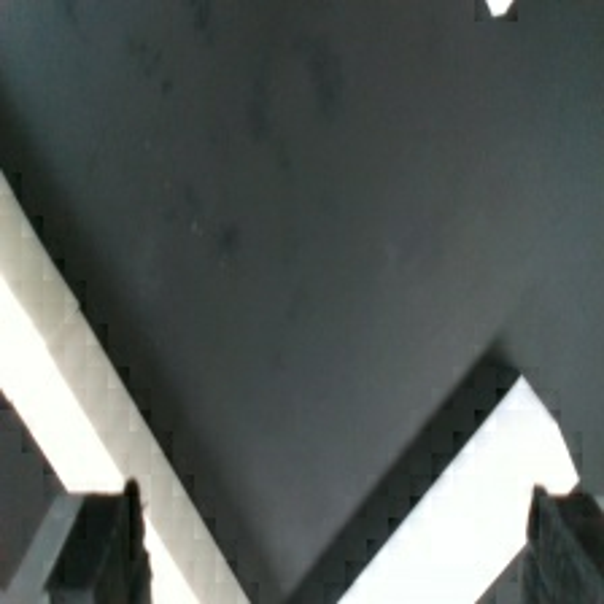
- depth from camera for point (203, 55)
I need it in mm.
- 181 mm
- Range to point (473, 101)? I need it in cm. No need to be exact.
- 19 cm
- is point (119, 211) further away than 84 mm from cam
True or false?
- true
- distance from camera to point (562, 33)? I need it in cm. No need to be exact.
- 19 cm
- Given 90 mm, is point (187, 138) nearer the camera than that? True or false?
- false
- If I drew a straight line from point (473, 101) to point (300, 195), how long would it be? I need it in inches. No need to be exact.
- 3 in
